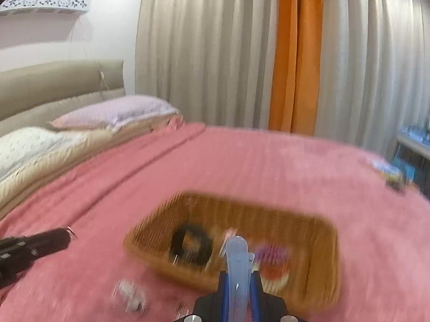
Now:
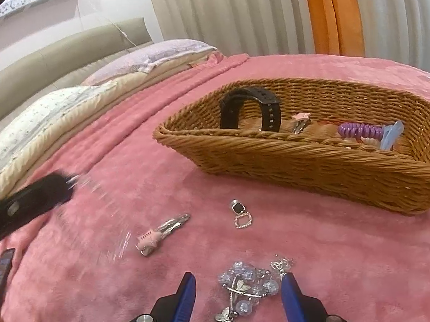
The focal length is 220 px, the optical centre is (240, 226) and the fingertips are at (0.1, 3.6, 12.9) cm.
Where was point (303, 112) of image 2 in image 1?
[233, 228]
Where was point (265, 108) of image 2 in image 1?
[201, 246]
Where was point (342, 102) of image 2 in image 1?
[264, 223]
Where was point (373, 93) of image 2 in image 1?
[289, 220]
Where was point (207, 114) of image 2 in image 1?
[161, 223]
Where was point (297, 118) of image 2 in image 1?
[227, 234]
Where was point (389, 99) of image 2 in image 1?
[301, 225]
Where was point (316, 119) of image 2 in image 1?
[242, 235]
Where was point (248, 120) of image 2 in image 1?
[189, 240]
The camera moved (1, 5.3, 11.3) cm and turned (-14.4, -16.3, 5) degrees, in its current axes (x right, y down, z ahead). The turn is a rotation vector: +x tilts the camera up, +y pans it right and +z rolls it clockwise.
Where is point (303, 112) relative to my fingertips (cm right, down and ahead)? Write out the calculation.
Same point in image 1: (233, 228)
Lens distortion: too large to triangulate
Depth by eye ≈ 25.5 cm
Right of the camera ≈ 8.4 cm
Down from the camera ≈ -15.1 cm
From the fingertips = (right, down, depth) - fingertips = (8.4, -15.1, 25.5) - (0.1, 3.6, 12.9) = (8.3, -18.7, 12.6) cm
Is that point where the fingertips would close? no
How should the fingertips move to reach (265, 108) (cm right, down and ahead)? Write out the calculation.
Same point in image 1: (201, 246)
Lens distortion: too large to triangulate
Depth by eye ≈ 15.7 cm
Right of the camera ≈ 2.1 cm
Down from the camera ≈ -9.5 cm
From the fingertips = (right, down, depth) - fingertips = (2.1, -9.5, 15.7) - (0.1, 3.6, 12.9) = (2.0, -13.1, 2.8) cm
Is that point where the fingertips would close? no
